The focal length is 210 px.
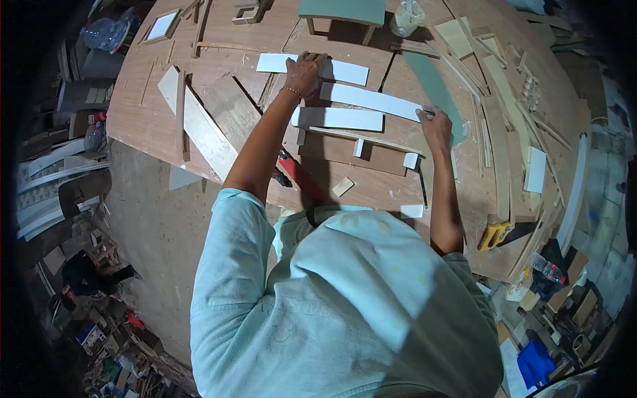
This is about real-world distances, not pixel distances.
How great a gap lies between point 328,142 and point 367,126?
0.09 m

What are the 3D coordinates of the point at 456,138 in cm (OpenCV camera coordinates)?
(33.4, -17.8, 44.3)

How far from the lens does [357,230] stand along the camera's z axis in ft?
1.04

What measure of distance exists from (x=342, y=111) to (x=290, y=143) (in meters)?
0.14

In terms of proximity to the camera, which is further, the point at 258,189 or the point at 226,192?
the point at 258,189

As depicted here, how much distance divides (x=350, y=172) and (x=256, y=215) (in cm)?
27.8

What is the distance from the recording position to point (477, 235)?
0.53 m

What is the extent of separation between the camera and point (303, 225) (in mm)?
446

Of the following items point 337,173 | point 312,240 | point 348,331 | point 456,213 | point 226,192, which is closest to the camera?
point 348,331

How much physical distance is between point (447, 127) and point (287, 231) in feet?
1.32

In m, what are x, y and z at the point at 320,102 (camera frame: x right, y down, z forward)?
(-0.021, -0.235, 0.424)

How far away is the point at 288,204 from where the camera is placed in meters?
0.49

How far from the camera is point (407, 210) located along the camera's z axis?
49.2 cm

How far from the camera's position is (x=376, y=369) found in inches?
5.24

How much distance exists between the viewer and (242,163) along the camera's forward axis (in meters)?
0.28

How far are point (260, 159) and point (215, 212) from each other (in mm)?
104

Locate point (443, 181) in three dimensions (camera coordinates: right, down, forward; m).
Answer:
(0.213, -0.046, 0.338)

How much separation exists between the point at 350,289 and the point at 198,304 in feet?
0.54

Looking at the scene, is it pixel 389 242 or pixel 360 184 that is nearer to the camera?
pixel 389 242

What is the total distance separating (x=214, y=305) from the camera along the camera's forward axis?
0.15 meters

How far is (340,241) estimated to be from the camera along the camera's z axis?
275 millimetres

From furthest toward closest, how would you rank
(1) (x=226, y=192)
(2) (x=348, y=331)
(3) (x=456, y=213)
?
1. (3) (x=456, y=213)
2. (1) (x=226, y=192)
3. (2) (x=348, y=331)

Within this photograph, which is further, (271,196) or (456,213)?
(271,196)
